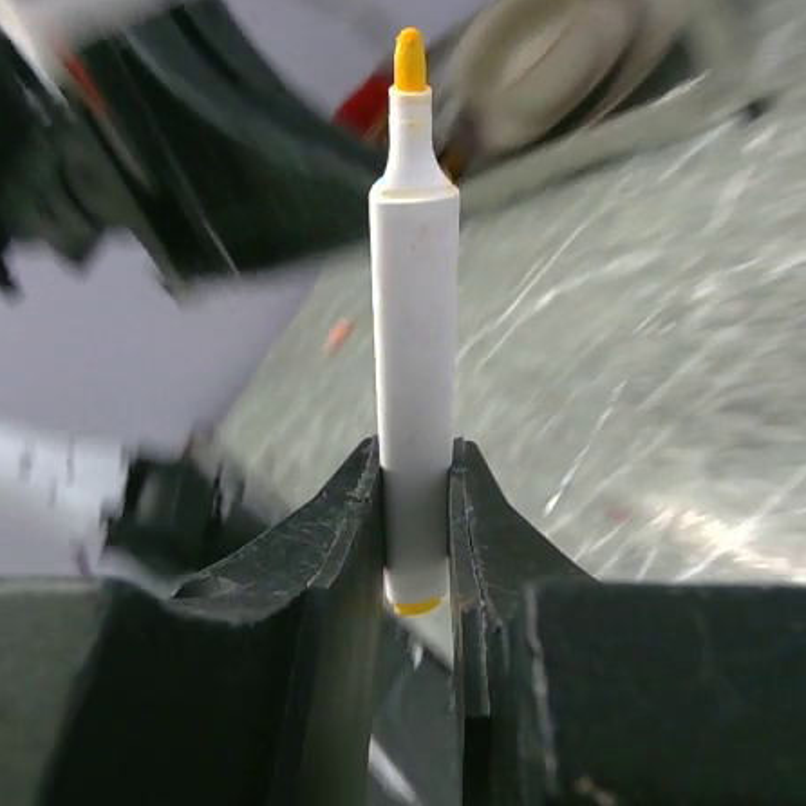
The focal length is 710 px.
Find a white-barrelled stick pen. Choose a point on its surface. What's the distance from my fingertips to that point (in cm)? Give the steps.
Where the fingertips would meet: at (418, 457), depth: about 14.9 cm
White-barrelled stick pen: at (416, 196), depth: about 9.9 cm
Forward = object depth - fingertip depth = 9.9 - 14.9 = -5.0 cm
Right of the fingertips: about 0.2 cm
Down from the fingertips: about -4.2 cm
Distance = sqrt(forward^2 + right^2 + down^2) = sqrt((-5.0)^2 + 0.2^2 + (-4.2)^2) = 6.5 cm
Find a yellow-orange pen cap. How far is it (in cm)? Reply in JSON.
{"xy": [407, 51], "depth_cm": 9.4}
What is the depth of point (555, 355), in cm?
52.6
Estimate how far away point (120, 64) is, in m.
0.223
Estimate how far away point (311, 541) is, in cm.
9.0
